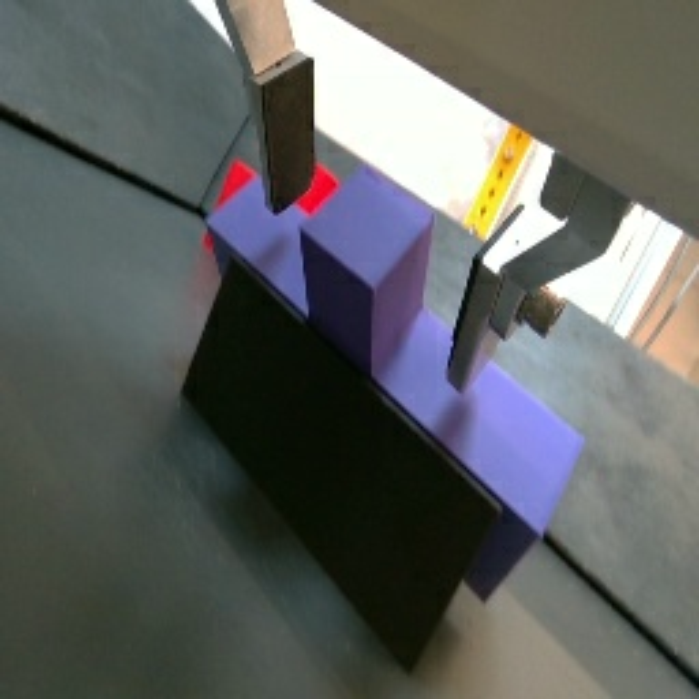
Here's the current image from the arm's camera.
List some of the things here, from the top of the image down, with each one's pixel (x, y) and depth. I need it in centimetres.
- yellow perforated strip: [517, 143]; 51.6 cm
- red block: [238, 173]; 38.4 cm
- red block: [323, 184]; 36.1 cm
- purple block: [367, 252]; 12.6 cm
- purple block: [501, 435]; 13.5 cm
- black rectangular panel: [367, 492]; 14.2 cm

